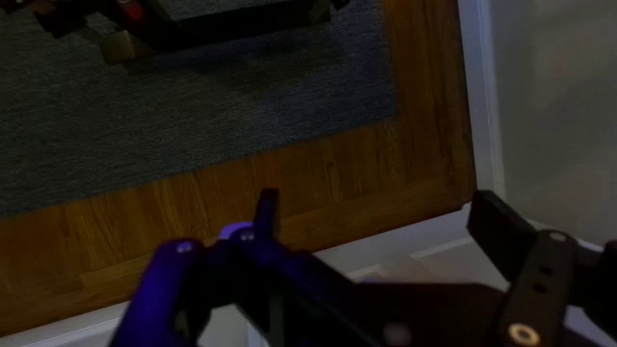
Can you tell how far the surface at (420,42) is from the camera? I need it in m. 1.263
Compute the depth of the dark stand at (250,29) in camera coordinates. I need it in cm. 104.8
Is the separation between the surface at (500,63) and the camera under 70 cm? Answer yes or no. no
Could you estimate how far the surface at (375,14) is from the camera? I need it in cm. 120.2
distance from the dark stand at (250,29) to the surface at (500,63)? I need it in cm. 83.6
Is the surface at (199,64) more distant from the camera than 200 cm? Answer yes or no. no
